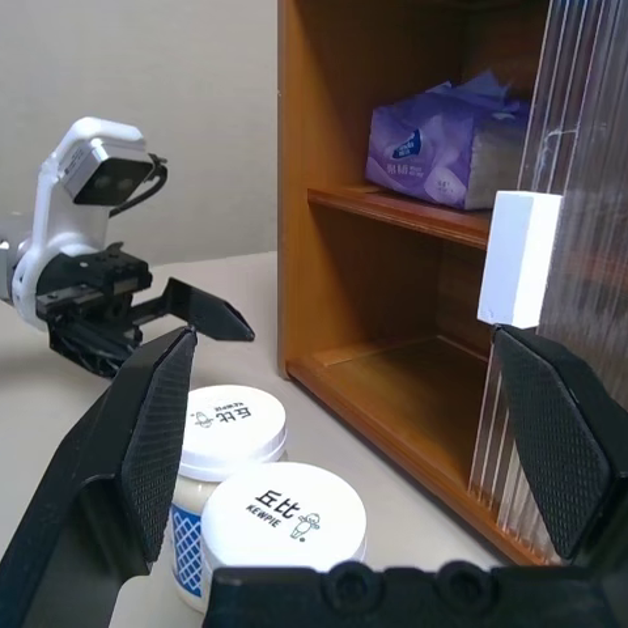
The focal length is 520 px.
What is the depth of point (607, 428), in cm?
7.3
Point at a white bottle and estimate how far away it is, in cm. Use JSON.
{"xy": [279, 513], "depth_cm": 18.5}
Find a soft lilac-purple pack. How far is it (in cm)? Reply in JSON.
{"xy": [445, 147], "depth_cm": 33.8}
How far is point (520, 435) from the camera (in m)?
0.097
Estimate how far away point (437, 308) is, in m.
0.501
